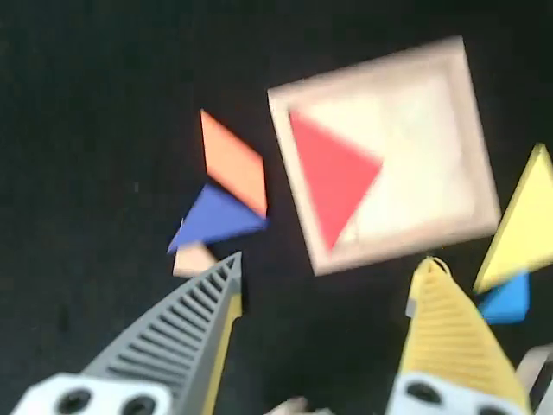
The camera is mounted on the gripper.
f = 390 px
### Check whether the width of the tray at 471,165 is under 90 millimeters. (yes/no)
No.

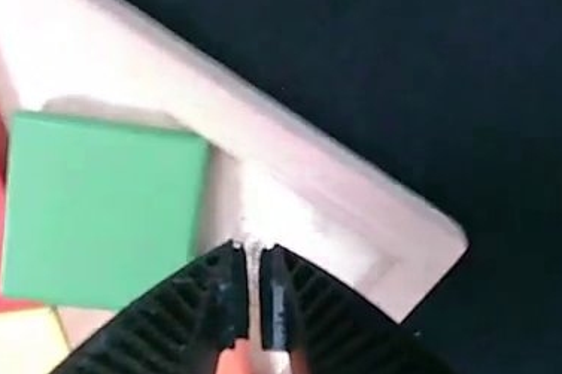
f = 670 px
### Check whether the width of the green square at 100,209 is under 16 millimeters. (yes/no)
No.

